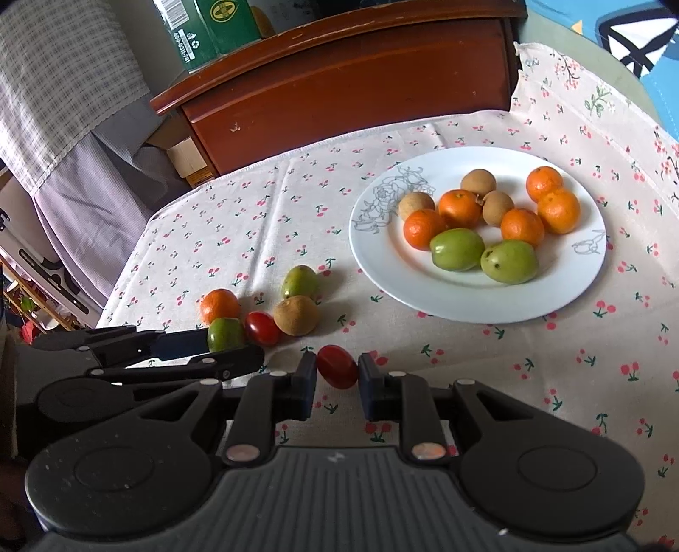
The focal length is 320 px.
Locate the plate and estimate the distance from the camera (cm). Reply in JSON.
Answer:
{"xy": [565, 297], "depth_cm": 14.9}

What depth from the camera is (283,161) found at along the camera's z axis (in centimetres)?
39.6

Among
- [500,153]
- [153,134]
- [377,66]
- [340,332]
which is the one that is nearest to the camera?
[340,332]

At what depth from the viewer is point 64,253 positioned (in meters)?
0.528

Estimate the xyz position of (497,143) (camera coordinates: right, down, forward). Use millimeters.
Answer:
(178, -156, 289)

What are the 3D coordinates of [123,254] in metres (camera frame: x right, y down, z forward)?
(-0.457, -0.067, 0.570)

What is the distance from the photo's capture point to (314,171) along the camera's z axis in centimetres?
35.1

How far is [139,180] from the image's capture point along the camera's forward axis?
1.671 ft

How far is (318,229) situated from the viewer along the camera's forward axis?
0.925 feet

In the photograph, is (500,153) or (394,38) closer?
(500,153)

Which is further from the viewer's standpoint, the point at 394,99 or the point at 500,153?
the point at 394,99

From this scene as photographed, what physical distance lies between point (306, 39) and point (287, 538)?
1.273 feet

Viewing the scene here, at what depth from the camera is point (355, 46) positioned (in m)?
0.285

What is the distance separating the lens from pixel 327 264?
24.8 cm

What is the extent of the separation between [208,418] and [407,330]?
13.8 centimetres

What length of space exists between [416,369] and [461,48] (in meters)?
0.359

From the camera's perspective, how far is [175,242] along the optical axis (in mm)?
363

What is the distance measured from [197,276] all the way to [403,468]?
0.964 ft
